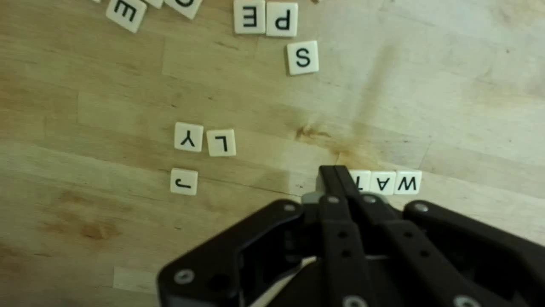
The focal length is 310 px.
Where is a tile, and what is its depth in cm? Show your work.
Location: (250, 14)
Edge pixels: (233, 17), (265, 17)
Apparent size = 265 − 233 = 32 px
Real size ≈ 1.9 cm
Distance from the camera = focal length × real size ÷ apparent size = 310 × 1.9 ÷ 32 = 18.4 cm
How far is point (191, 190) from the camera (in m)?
0.229
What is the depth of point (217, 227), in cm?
24.7
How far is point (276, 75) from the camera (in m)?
0.204
